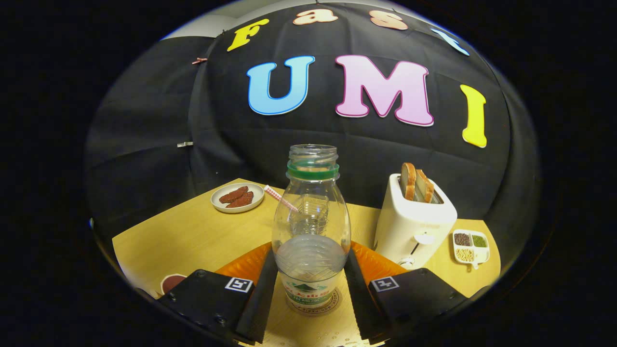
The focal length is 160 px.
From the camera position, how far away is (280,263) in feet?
0.328

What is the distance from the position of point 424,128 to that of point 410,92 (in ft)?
0.505

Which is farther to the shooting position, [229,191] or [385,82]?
[229,191]

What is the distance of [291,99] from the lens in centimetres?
53.1

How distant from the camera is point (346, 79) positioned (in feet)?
1.435

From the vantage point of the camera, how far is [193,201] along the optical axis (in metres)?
0.497

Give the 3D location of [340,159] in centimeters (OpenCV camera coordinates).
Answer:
(9.9, -8.3, 55.6)

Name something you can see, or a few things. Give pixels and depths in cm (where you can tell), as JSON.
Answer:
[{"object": "red-and-white striped straw", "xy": [279, 198]}, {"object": "orange ribbed mat", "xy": [246, 262], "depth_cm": 9.5}, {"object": "clear ribbed plastic cup", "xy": [314, 211]}, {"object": "round printed coaster", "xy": [314, 312]}, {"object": "pale wooden table", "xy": [193, 235], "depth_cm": 30.7}]

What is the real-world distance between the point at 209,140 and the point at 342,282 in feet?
3.347

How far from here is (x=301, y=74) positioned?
1.573 feet

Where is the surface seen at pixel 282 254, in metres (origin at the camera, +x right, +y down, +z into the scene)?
(-0.021, 0.060, 0.098)

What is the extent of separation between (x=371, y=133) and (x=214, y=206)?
594 millimetres

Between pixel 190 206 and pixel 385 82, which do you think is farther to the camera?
pixel 190 206

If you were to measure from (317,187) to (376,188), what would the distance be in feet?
1.655

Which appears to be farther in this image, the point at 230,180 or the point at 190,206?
the point at 230,180

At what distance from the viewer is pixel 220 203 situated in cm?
48.2

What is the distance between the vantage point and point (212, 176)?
893mm

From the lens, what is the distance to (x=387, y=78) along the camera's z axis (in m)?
0.386
